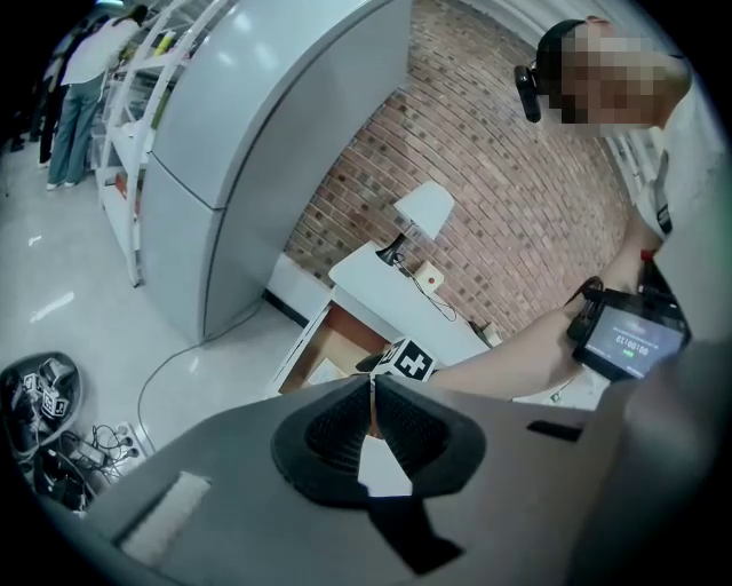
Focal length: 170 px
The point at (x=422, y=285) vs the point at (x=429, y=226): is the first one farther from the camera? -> Yes
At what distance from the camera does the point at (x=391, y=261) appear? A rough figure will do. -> 0.74m
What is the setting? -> An indoor room with a brick-patterned wall
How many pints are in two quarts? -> There are four pints in two quarts.
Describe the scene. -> A tilted fisheye view shows a gripper near a white table with an open drawer and a white lamp, in front of a brick wall. A person wearing a head-mounted device stands at the right with a small lit screen near their arm, and a tall grey cabinet or fridge is to the left. Further back, people stand near white shelves, and cables lie on the pale floor.
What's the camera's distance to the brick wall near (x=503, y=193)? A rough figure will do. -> 0.70m
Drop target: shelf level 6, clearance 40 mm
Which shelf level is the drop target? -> The drop target is shelf level 6.
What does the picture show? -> A gripper is held near an open drawer in a white table with a lamp on it, while a person stands at the right.
